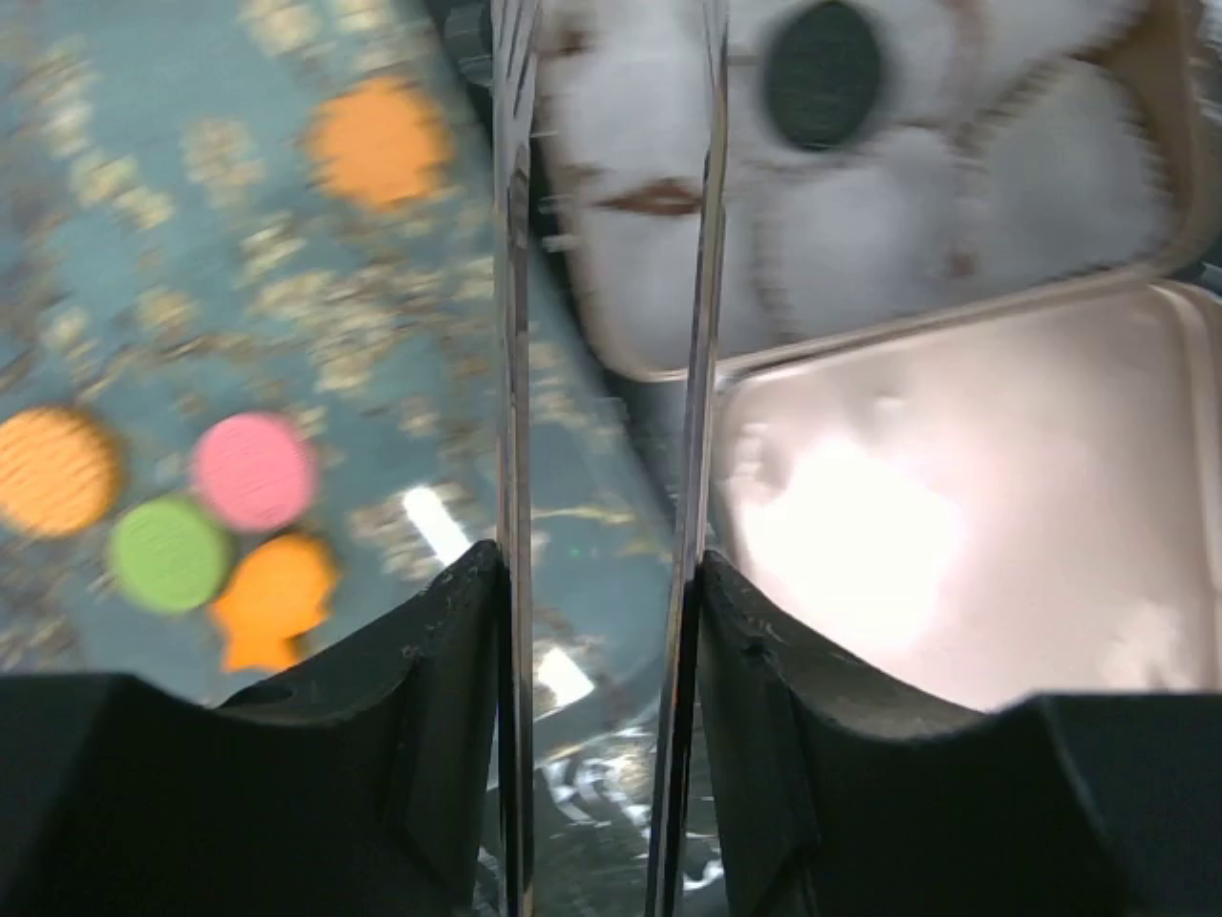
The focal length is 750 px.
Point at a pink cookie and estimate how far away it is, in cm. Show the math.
Location: (252, 470)
Endpoints: (211, 428), (299, 516)
Size in the image = sqrt((299 - 211)^2 + (516 - 428)^2) = 124 px
Real size ≈ 4.6 cm
Depth = focal length * real size / size in the image = 750 * 4.6 / 124 = 27.8 cm
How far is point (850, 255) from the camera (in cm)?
24.9
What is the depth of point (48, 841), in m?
0.03
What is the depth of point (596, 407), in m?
0.28
